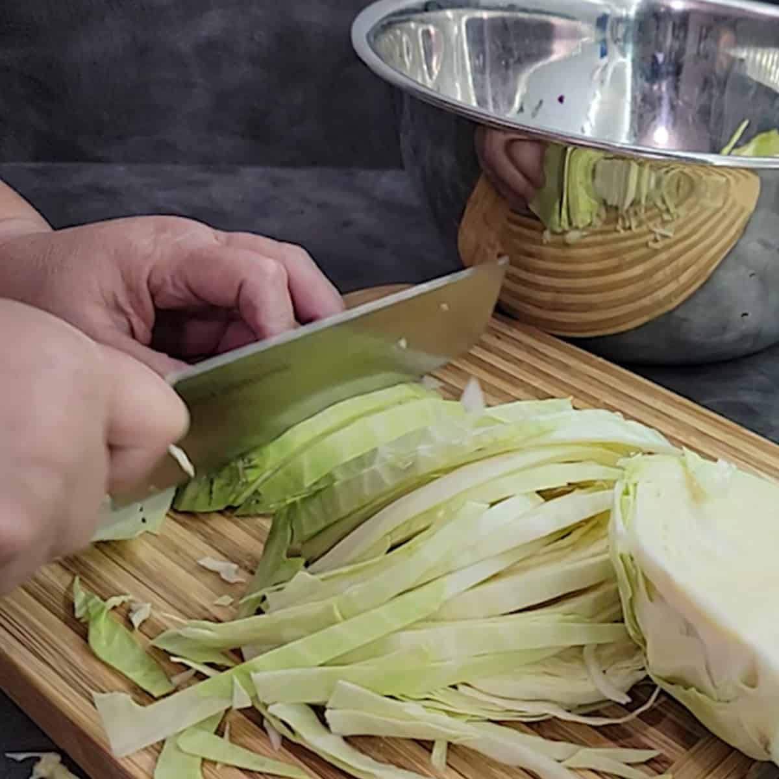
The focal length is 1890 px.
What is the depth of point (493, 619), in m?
0.667
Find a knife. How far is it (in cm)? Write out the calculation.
Pixel: (323, 367)
Edges: (111, 495), (504, 274)
Size in the image = √((504 − 111)² + (495 − 274)²) = 451 px
Actual size ≈ 17.3 cm
Depth = focal length × actual size / size in the image = 1890 × 17.3 / 451 = 72.5 cm
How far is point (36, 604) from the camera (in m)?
0.690
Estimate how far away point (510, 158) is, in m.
0.780
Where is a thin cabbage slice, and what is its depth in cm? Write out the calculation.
Pixel: (293, 654)
Edges: (110, 735), (493, 570)
Size in the image = √((493 − 110)² + (735 − 570)²) = 417 px
Actual size ≈ 14.5 cm
Depth = focal length × actual size / size in the image = 1890 × 14.5 / 417 = 65.7 cm
